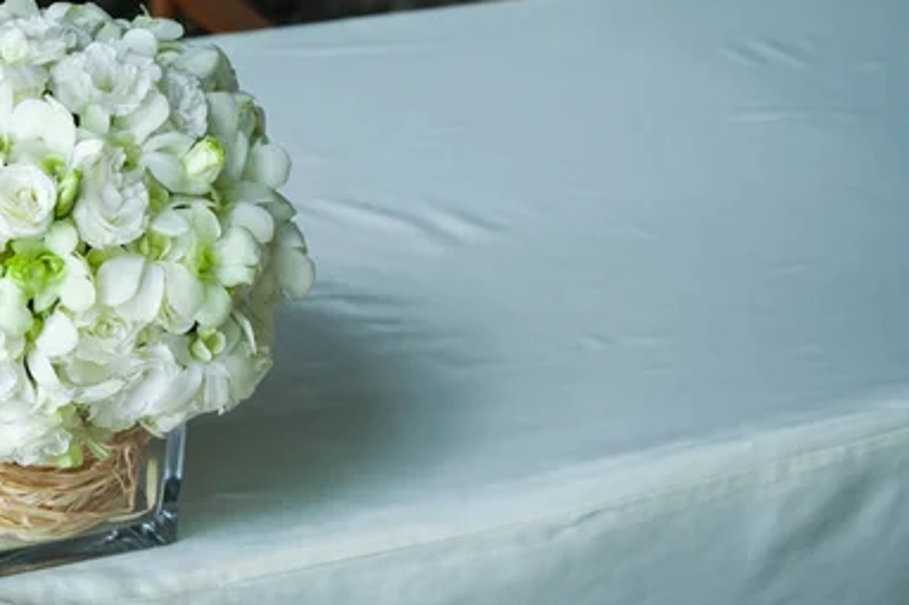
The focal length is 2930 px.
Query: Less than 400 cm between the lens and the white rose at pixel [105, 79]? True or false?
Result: True
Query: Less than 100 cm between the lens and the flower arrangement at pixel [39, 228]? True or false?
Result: False
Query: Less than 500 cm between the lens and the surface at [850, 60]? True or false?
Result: True
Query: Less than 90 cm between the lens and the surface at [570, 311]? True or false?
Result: False
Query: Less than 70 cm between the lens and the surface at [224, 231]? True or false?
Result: False
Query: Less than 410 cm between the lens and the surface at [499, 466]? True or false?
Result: True
